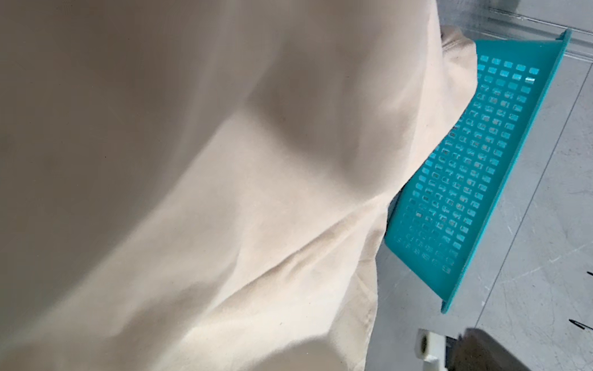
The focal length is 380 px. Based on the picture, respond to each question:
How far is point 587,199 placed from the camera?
2.242 ft

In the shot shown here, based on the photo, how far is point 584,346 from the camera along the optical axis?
68.6cm

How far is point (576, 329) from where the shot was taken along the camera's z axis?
2.263 ft

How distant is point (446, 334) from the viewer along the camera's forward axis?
30.35 inches

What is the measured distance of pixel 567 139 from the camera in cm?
69.2

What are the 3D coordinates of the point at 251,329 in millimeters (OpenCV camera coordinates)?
(-19, 54, 163)

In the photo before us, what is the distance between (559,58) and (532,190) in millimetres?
350

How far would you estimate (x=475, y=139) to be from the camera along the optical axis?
0.477 meters

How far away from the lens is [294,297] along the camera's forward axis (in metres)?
0.174

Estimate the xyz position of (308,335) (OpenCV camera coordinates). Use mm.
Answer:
(5, 70, 204)

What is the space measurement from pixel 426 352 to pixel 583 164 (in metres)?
0.452

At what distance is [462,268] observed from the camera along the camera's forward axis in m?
0.466

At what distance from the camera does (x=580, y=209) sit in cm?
68.7

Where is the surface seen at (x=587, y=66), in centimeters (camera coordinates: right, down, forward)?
(49.9, -19.5, 67.7)
